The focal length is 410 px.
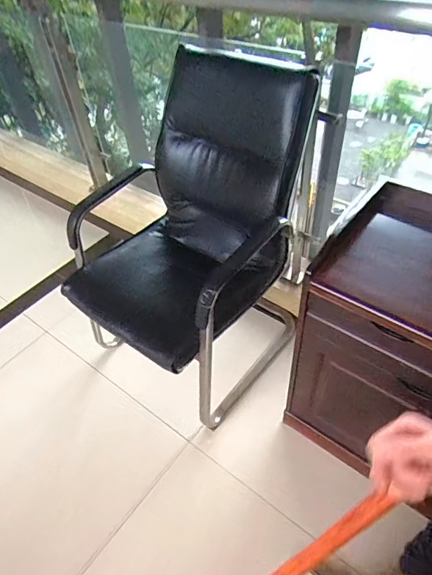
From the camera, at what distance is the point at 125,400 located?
141.2cm

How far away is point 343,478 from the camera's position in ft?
4.236

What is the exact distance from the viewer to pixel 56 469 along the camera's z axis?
1.367m

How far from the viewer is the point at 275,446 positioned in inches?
52.93

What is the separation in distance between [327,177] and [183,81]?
0.638 m

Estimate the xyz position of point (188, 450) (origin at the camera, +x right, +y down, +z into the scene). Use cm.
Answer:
(-8.6, 51.0, 127.9)

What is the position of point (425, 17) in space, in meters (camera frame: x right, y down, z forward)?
(0.390, -0.503, 0.762)

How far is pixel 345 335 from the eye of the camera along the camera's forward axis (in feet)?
2.950

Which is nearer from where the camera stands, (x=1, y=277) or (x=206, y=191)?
(x=206, y=191)

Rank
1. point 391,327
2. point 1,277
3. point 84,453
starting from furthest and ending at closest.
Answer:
point 1,277 > point 84,453 > point 391,327

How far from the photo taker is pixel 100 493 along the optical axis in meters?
1.291

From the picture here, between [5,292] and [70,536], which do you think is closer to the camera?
[70,536]

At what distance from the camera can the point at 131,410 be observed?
139.5 centimetres

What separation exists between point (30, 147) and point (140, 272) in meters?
1.281

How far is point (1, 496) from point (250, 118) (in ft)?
4.474

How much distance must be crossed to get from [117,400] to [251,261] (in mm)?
681

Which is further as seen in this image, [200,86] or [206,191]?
[206,191]

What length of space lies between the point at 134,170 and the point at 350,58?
0.651 metres

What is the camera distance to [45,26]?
51.08 inches

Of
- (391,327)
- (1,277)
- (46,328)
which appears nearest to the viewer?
(391,327)

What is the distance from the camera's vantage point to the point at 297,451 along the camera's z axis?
1353mm

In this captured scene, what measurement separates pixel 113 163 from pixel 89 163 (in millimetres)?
109

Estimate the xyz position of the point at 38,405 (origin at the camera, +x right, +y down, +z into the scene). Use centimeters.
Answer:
(-63.3, 42.4, 146.3)
